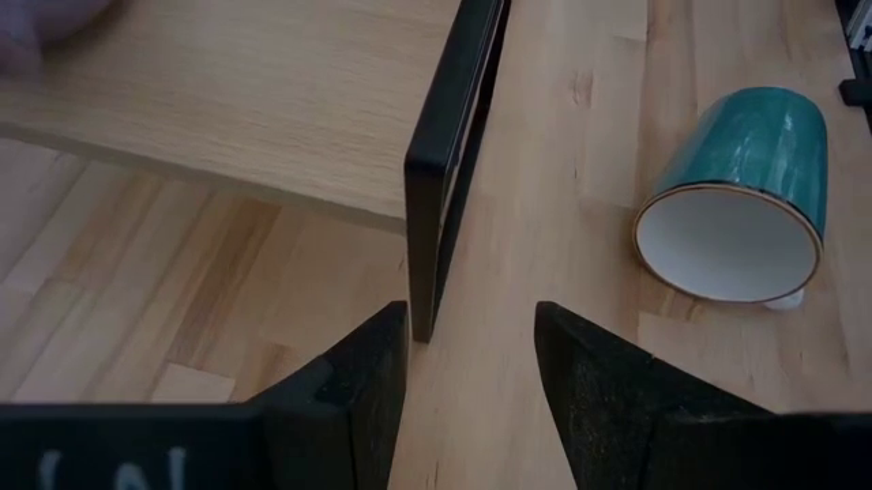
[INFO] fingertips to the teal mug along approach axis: 139 millimeters
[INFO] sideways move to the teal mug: Right: 152 millimeters
